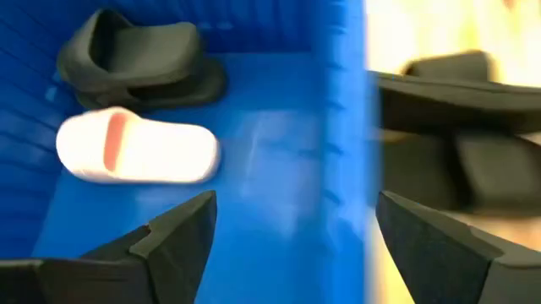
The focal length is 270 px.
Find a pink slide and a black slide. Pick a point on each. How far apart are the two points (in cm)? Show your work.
Pink slide: pixel (134, 152), depth: about 33.8 cm
Black slide: pixel (134, 55), depth: about 34.5 cm
Offset across the image: about 12.4 cm
Depth offset = 34.5 - 33.8 = 0.7 cm
Straight-line distance = sqrt(offset across the image^2 + depth offset^2) = sqrt(12.4^2 + 0.7^2) = 12.4 cm
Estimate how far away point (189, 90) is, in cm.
38.9
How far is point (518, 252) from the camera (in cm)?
6.0
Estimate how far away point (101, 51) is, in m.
0.350
